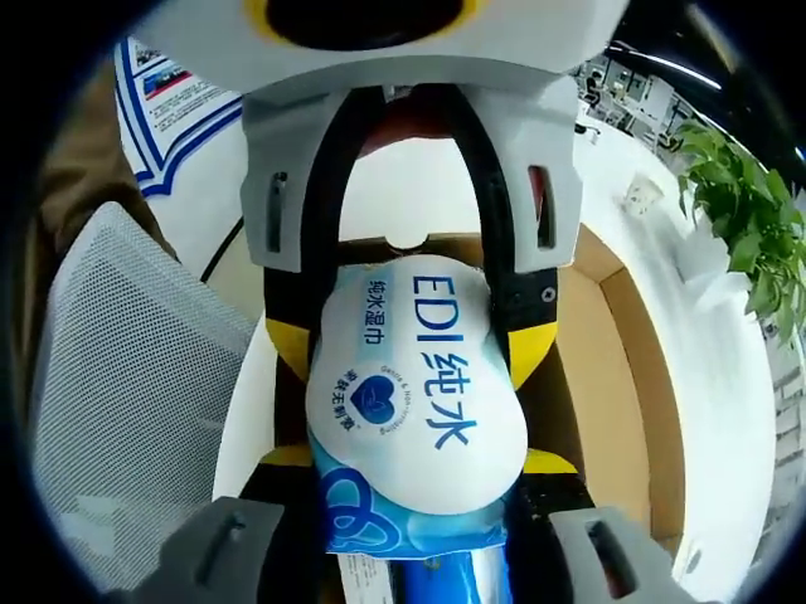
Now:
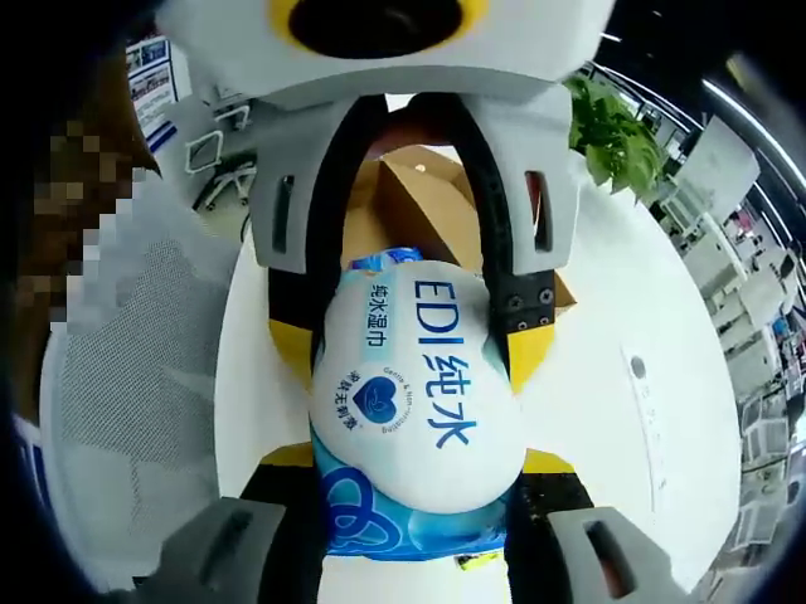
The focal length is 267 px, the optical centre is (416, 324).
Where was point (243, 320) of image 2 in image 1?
[244, 462]
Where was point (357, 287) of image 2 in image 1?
moved
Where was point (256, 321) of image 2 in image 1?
hidden
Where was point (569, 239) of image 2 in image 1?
moved
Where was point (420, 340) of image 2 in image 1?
moved
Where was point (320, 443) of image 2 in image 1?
on the gripper
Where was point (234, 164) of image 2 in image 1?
hidden
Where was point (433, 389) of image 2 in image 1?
moved
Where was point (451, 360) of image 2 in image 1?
moved
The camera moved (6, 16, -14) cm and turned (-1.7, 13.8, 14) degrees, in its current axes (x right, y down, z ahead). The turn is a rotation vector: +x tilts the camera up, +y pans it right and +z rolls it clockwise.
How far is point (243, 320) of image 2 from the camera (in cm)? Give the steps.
Same point in image 1: (244, 462)
Lens distortion: too large to triangulate
Estimated depth ≈ 28.2 cm
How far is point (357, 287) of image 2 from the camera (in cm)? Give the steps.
Same point in image 1: it moved, so can't triangulate
Estimated depth ≈ 10.6 cm
